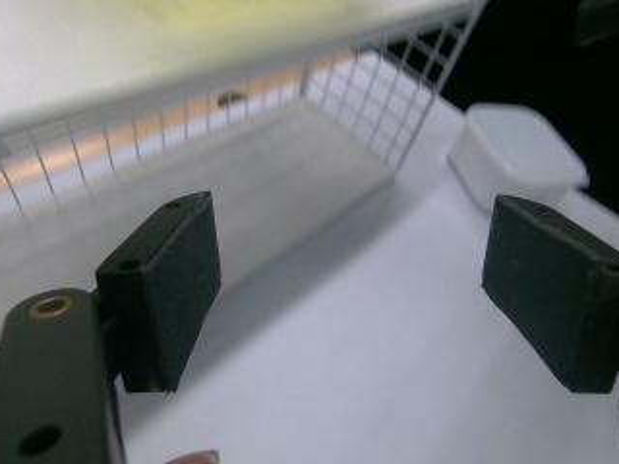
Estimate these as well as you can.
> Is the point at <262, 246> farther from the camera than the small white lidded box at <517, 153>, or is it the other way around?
It would be the small white lidded box at <517, 153>.
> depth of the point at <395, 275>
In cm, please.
Around 38.2 cm.
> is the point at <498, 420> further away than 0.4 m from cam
no
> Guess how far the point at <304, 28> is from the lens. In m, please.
The point at <304, 28> sits about 0.211 m away.
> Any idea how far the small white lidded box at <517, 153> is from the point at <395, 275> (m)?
About 0.201 m.
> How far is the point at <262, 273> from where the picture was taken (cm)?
About 35.4 cm from the camera.
